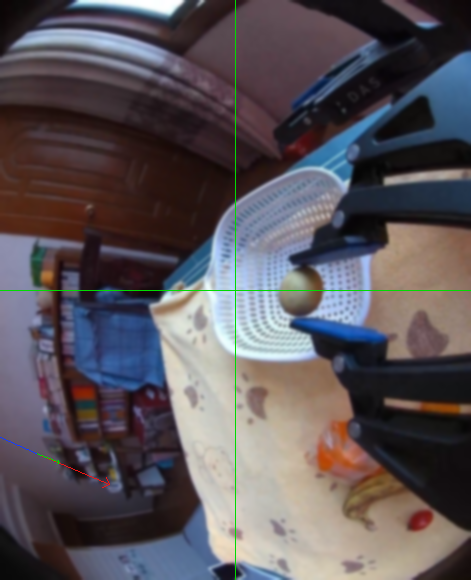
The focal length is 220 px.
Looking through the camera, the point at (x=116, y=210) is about 119 centimetres away.
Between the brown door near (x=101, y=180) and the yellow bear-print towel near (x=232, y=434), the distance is 144 centimetres.
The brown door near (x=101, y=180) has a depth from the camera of 105 centimetres.
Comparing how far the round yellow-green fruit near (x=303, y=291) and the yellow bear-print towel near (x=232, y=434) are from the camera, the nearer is the round yellow-green fruit.
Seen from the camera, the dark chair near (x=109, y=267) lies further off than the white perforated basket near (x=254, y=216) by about 75 centimetres.
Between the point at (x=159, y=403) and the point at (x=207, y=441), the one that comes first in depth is the point at (x=207, y=441).
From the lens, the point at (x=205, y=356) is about 35 centimetres away.
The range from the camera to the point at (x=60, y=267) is 94 centimetres.
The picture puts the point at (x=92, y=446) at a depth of 158 centimetres.
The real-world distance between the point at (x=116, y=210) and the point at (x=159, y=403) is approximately 128 centimetres.
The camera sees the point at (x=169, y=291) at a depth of 45 centimetres.
